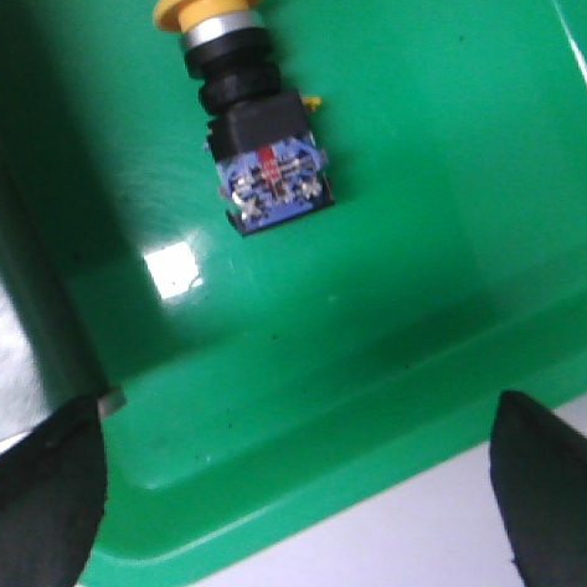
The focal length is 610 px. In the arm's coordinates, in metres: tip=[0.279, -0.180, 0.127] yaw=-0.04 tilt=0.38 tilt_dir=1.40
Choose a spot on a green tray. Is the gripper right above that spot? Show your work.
Green tray: pixel (508, 245)
Going straight down, the gripper lands at: (296, 364)
Gap right in the picture ≈ 0.084 m
Gap up in the picture ≈ 0.043 m
Picture right, in the arm's axes = (cos(yaw), sin(yaw)) = (cos(-0.04), sin(-0.04)) = (0.999, -0.040)
Picture up, in the arm's axes = (-sin(yaw), cos(yaw)) = (0.040, 0.999)
Move = gap right * picture right + gap up * picture up = 0.084 * (0.999, -0.040) + 0.043 * (0.040, 0.999) = (0.086, 0.040) m
Goal = tip + move = (0.279, -0.180) + (0.086, 0.040) = (0.365, -0.140) m
Distance to move = sqrt(0.086^2 + 0.040^2) = 0.095 m
Lined up (within 0.02 m)? 0.095 >= 0.02, so no
